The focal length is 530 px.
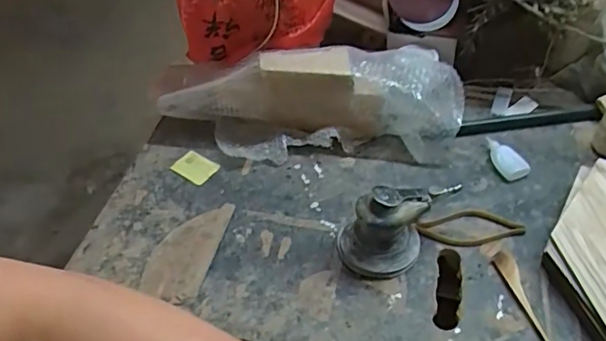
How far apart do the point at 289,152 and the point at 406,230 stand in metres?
0.276

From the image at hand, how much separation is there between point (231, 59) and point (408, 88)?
1.040 feet

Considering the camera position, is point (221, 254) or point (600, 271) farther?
point (221, 254)

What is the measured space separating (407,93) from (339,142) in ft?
0.466

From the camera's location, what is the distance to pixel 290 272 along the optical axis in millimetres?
757

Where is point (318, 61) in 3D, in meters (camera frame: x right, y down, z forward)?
(0.026, -0.180, 0.873)

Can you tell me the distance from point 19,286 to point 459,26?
0.858m

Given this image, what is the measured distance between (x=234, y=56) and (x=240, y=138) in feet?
0.486

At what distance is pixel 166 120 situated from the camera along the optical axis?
1000 mm

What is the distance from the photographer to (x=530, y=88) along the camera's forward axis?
38.73 inches

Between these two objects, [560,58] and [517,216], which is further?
[560,58]

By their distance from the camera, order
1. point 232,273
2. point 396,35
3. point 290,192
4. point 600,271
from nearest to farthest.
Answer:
1. point 600,271
2. point 232,273
3. point 290,192
4. point 396,35

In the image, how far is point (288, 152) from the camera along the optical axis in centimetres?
92.5

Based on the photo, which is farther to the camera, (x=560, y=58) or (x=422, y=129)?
(x=560, y=58)

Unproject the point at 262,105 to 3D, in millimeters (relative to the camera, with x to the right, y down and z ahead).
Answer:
(-73, -117, 946)

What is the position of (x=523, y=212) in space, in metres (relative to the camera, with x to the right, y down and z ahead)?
(0.337, 0.064, 0.808)

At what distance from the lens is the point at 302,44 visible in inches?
37.68

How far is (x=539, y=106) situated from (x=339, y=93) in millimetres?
383

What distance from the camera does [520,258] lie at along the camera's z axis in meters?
0.741

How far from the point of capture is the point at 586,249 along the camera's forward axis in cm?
68.7

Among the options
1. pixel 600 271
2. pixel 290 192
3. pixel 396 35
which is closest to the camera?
pixel 600 271

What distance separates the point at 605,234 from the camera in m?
0.703

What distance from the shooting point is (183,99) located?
94.8 cm
